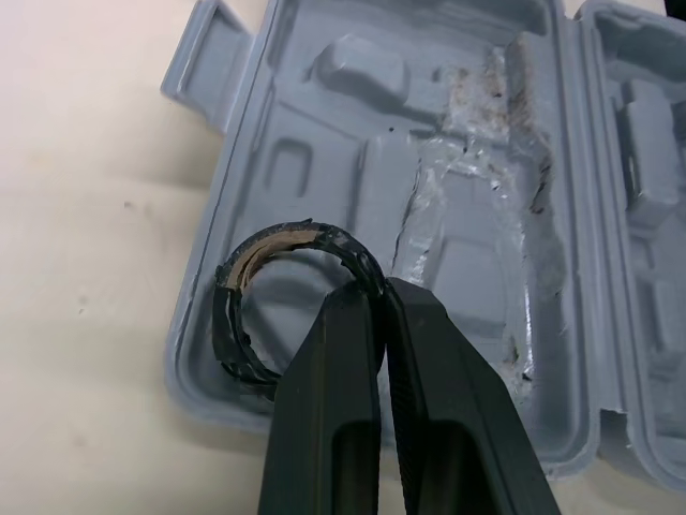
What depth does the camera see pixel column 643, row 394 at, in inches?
4.9 in.
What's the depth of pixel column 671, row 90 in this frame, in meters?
0.193 m.
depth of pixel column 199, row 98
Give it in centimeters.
12.7 cm.
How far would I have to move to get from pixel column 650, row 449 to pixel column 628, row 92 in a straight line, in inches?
5.9 in.
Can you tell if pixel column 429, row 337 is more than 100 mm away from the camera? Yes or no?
No.
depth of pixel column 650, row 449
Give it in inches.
4.6 in.
